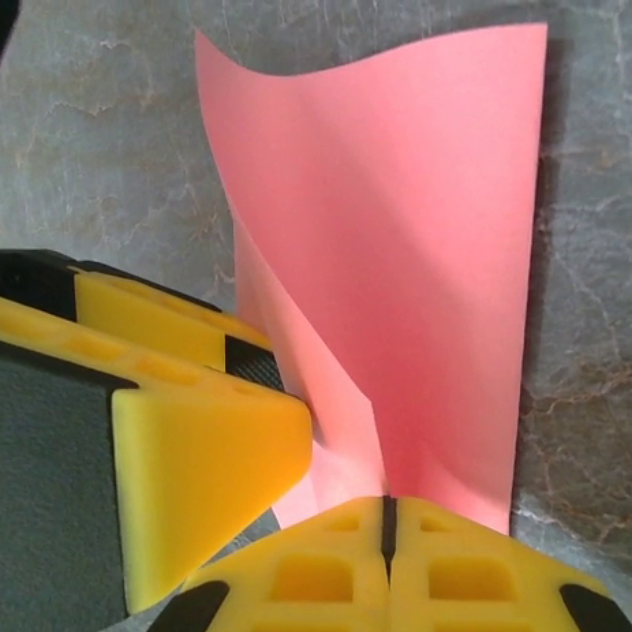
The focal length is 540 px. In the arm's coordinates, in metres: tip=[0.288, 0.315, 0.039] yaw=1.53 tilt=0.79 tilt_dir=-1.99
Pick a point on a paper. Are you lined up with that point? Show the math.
Paper: pixel (401, 246)
Where the gripper would land, going straight down: (461, 485)
Gap right in the picture ≈ -0.015 m
Gap up in the picture ≈ 0.047 m
Picture right, in the arm's axes = (cos(yaw), sin(yaw)) = (cos(1.53), sin(1.53)) = (0.041, 0.999)
Picture up, in the arm's axes = (-sin(yaw), cos(yaw)) = (-0.999, 0.041)
Move = gap right * picture right + gap up * picture up = -0.015 * (0.041, 0.999) + 0.047 * (-0.999, 0.041) = (-0.048, -0.013) m
New position = tip + move = (0.288, 0.315) + (-0.048, -0.013) = (0.240, 0.302) m
Distance to move = sqrt((-0.048)^2 + (-0.013)^2) = 0.050 m
Lined up (within 0.02 m)? 0.050 >= 0.02, so no
